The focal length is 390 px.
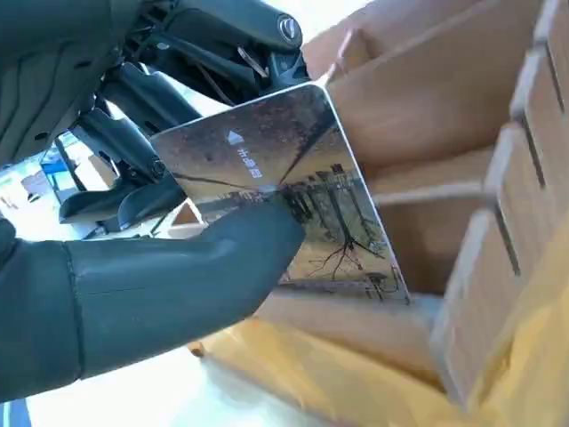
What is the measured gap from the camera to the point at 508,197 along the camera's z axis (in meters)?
0.093

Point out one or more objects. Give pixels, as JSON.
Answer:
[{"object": "card", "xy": [280, 191]}]

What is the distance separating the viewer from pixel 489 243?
0.089m

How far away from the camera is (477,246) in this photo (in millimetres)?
86

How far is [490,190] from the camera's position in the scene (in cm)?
9.0
